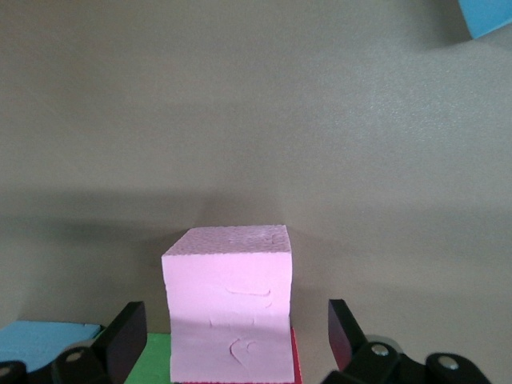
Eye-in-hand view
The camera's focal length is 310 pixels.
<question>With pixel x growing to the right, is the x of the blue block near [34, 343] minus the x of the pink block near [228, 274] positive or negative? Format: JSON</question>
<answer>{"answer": "negative"}</answer>
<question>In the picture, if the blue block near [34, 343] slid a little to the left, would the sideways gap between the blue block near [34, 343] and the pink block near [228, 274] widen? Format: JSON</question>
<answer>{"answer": "yes"}</answer>
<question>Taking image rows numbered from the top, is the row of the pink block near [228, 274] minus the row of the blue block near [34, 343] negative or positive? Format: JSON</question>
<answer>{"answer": "negative"}</answer>
